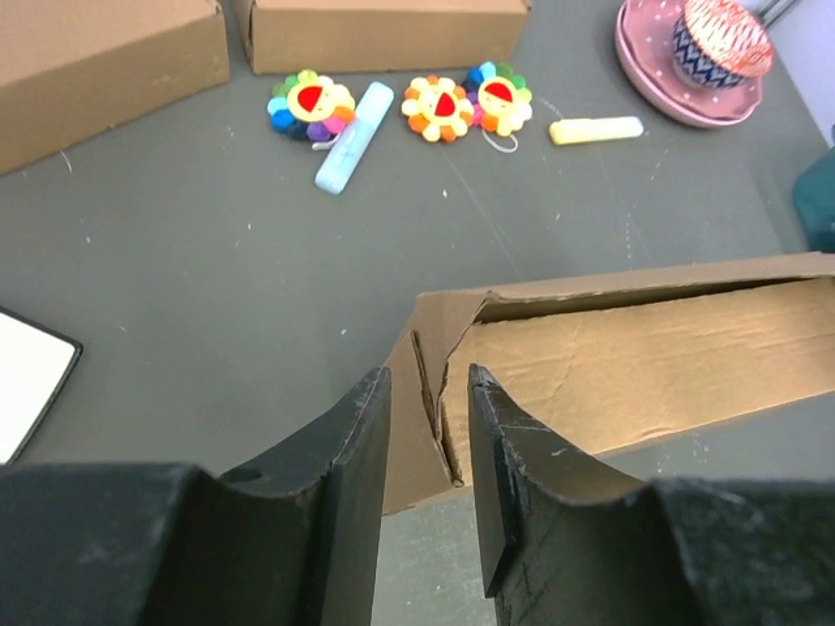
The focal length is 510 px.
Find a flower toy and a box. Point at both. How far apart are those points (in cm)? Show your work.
Flower toy: pixel (439, 111), depth ≈ 45.5 cm
Box: pixel (628, 359), depth ≈ 21.9 cm
Difference across the image ≈ 21.4 cm
Depth difference = 45.5 − 21.9 = 23.6 cm
Distance = √(difference across the image² + depth difference²) = √(21.4² + 23.6²) = 31.9 cm
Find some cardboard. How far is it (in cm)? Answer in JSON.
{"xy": [291, 35], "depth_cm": 40.8}
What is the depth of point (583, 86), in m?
0.56
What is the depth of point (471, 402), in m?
0.13
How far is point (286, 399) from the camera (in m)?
0.34
